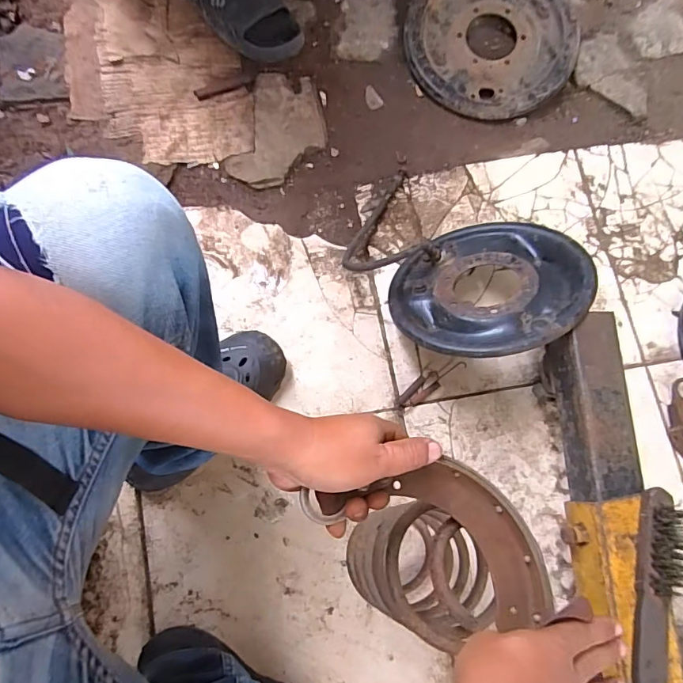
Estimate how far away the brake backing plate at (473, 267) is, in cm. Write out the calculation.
Edges: (388, 299), (598, 283)
Actual span ~ 30.0 cm
Span in pixels = sqrt((598 - 388)**2 + (299 - 283)**2) = 211 px
Focal length ~ 470 px
Depth = focal length * actual span / span in pixels = 470 * 30.0 / 211 = 66.8 cm
